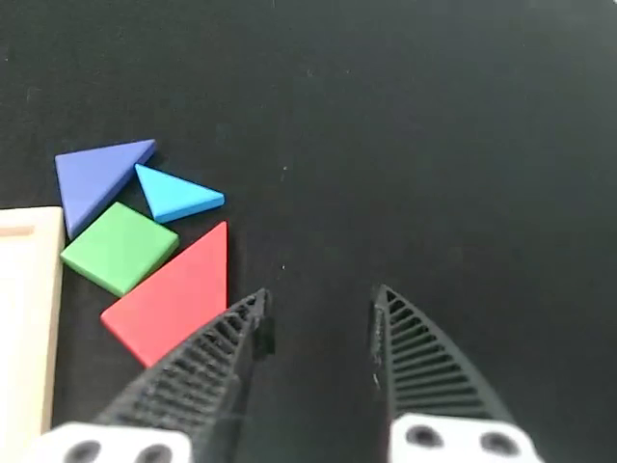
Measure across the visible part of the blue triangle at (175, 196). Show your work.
Physical size ≈ 2.2 cm
Edges: (166, 221), (181, 180)
Size in the image = √((181 − 166)² + (221 − 180)²) = 44 px
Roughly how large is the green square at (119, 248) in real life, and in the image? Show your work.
Physical size ≈ 3.5 cm
Edges: (90, 279), (149, 219)
Size in the image = √((149 − 90)² + (279 − 219)²) = 84 px
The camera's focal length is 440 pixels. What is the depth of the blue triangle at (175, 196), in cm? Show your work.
Distance = focal length × physical size / size in the image = 440 × 2.2 / 44 = 22.0 cm
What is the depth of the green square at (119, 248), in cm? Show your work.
Distance = focal length × physical size / size in the image = 440 × 3.5 / 84 = 18.3 cm
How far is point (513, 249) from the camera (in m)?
0.22
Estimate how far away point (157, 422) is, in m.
0.08
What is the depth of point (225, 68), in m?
0.26
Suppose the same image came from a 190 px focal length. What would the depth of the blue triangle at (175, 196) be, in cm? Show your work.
Distance = focal length × physical size / size in the image = 190 × 2.2 / 44 = 9.5 cm
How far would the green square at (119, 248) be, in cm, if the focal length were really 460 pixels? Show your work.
Distance = focal length × physical size / size in the image = 460 × 3.5 / 84 = 19.2 cm
